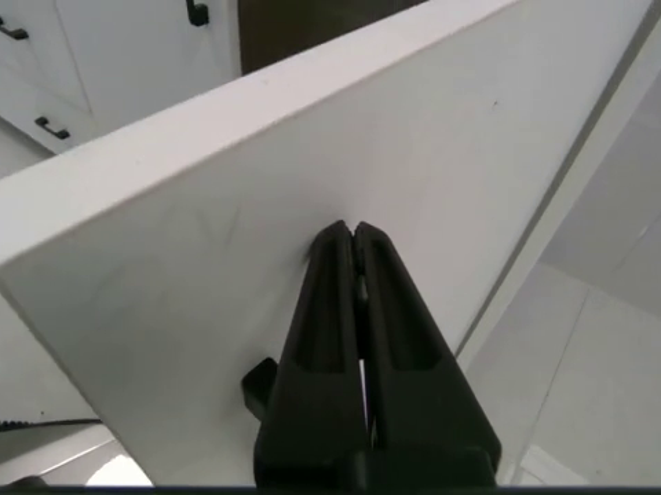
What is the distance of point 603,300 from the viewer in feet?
3.113

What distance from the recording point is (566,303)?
3.099 feet

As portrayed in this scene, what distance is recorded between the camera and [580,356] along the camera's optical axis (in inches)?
34.12

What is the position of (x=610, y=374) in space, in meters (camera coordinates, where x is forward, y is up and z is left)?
(0.842, -0.241, -0.528)

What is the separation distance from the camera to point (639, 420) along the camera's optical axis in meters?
0.789

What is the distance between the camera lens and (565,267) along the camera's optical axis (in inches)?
40.89

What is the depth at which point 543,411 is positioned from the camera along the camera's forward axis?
0.791 meters

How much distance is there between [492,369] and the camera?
2.798 feet

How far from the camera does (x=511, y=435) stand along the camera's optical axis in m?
0.765

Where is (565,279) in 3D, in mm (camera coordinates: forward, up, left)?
(981, -72, -513)

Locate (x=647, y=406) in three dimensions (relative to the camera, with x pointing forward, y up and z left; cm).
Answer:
(80.6, -28.7, -57.3)

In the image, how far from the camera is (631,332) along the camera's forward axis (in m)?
0.904
